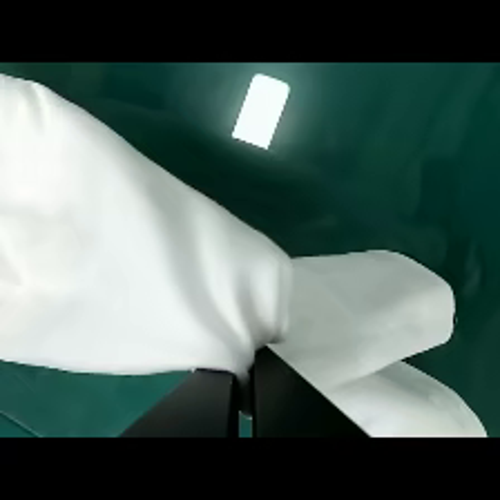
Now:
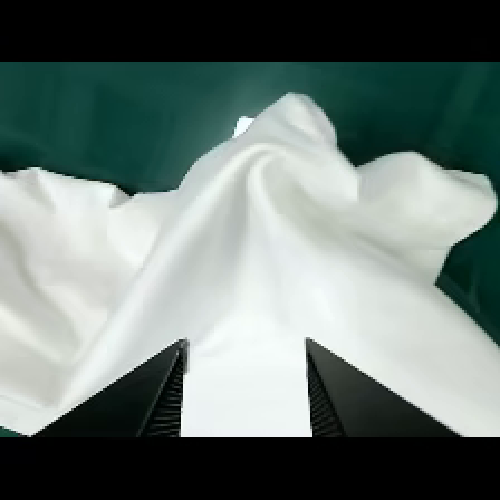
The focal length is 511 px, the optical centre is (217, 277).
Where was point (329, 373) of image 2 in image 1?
on the gripper
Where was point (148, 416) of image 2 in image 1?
on the gripper
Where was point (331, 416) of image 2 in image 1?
on the gripper
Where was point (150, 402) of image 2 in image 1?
on the gripper
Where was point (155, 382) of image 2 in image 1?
on the gripper
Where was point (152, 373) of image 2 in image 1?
on the gripper
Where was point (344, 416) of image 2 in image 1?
on the gripper
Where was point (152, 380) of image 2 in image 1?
on the gripper
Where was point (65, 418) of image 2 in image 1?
on the gripper
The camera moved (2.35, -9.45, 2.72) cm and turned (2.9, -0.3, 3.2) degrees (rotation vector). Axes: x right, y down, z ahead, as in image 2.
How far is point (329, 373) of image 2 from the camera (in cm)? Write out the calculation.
Match in image 1: it moves with the camera, so can't triangulate
Depth: about 14.7 cm
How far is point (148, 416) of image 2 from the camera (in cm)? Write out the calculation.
Match in image 1: it moves with the camera, so can't triangulate
Depth: about 12.1 cm
